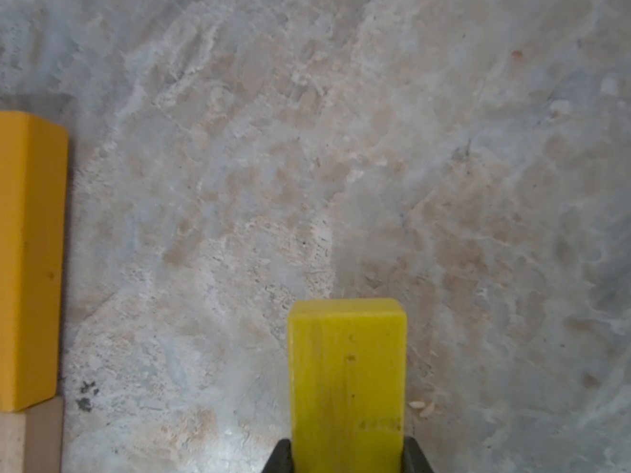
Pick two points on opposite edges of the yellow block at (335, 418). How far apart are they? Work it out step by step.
Real size ~ 2.8 cm
Edge pixels: (291, 418), (402, 418)
Size in the image = 402 - 291 = 111 px
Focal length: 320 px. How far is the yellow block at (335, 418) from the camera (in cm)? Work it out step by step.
Distance = focal length * real size / size in the image = 320 * 2.8 / 111 = 8.1 cm
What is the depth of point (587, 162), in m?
0.106
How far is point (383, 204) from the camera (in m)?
0.112
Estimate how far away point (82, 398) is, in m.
0.123
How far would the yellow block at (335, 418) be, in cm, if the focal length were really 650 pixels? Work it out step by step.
Distance = focal length * real size / size in the image = 650 * 2.8 / 111 = 16.4 cm
